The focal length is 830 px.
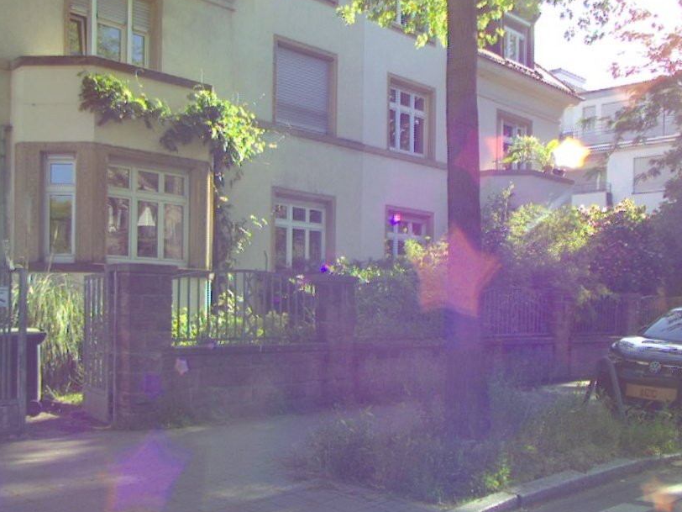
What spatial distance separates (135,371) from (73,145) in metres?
5.39

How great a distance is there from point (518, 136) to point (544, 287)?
10029 mm

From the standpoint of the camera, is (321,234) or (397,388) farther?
(321,234)

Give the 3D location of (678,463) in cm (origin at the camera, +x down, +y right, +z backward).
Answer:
(208, 346, -901)

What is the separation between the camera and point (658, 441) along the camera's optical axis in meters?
9.51

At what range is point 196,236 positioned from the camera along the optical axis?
14.7 metres

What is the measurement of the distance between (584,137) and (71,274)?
35.6 m

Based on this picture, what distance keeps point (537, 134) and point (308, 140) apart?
8102 mm

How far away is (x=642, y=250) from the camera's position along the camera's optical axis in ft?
80.4

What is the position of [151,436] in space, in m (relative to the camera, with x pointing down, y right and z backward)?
(1.79, -1.96, -8.35)

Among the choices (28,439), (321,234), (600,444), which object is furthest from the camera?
(321,234)

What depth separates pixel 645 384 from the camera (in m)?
9.84

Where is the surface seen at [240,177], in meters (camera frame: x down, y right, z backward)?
(-1.55, -2.11, -17.22)

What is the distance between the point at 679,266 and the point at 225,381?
2283 centimetres

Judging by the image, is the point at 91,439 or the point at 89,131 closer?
the point at 91,439

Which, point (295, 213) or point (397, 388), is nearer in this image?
point (397, 388)

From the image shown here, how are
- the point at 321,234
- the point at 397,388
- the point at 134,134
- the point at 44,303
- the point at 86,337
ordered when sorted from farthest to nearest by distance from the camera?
1. the point at 321,234
2. the point at 134,134
3. the point at 397,388
4. the point at 44,303
5. the point at 86,337

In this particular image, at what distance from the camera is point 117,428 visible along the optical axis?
871 centimetres

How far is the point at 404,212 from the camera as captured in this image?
21766 mm

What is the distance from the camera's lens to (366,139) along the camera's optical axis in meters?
20.3

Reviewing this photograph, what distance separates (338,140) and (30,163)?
8254 mm

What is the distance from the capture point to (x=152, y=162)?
14.1 metres

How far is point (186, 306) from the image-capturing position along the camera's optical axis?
14.4 meters
